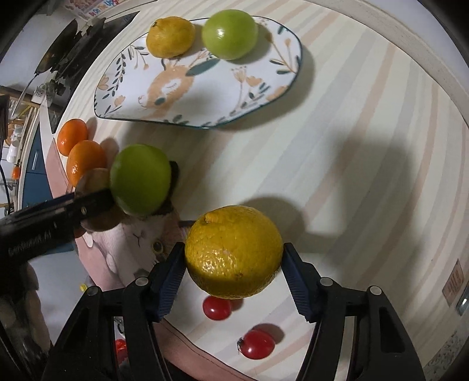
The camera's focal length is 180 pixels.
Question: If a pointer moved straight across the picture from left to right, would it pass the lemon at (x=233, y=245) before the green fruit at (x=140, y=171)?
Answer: no

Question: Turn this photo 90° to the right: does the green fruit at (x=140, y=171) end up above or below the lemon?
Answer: above

